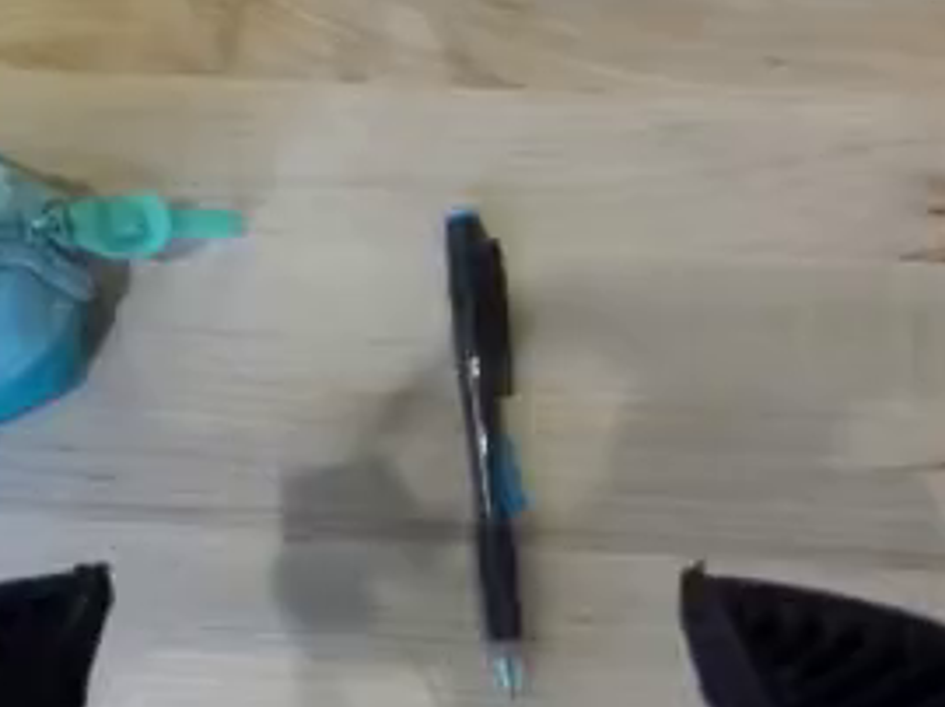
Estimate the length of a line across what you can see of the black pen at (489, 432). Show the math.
Real size ≈ 14.6 cm
Edge pixels: (470, 210), (512, 691)
Size in pixels = √((512 − 470)² + (691 − 210)²) = 483 px
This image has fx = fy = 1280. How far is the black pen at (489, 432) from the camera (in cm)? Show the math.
Distance = focal length × real size / size in pixels = 1280 × 14.6 / 483 = 38.7 cm
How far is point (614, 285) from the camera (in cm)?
38.5
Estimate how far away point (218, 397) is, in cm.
39.5
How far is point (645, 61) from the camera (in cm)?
38.0
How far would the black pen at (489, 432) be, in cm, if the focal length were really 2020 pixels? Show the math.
Distance = focal length × real size / size in pixels = 2020 × 14.6 / 483 = 61.1 cm
